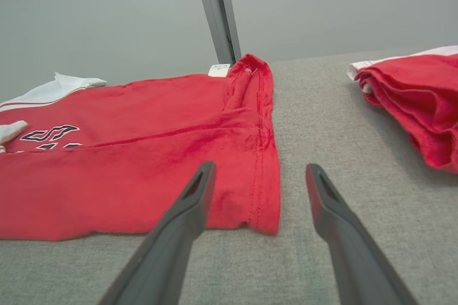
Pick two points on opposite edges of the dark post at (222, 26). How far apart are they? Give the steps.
True size ≈ 6.3 cm
Edges: (210, 29), (235, 24)
Size in pixels = sqrt((235 - 210)^2 + (29 - 24)^2) = 25 px
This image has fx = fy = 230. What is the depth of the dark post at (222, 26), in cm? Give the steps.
Distance = focal length * true size / size in pixels = 230 * 6.3 / 25 = 58.0 cm
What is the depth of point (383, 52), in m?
0.32
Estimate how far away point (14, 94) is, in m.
0.69
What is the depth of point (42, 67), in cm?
62.2
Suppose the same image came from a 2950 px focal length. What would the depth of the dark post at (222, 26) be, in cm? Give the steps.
Distance = focal length * true size / size in pixels = 2950 * 6.3 / 25 = 743.4 cm
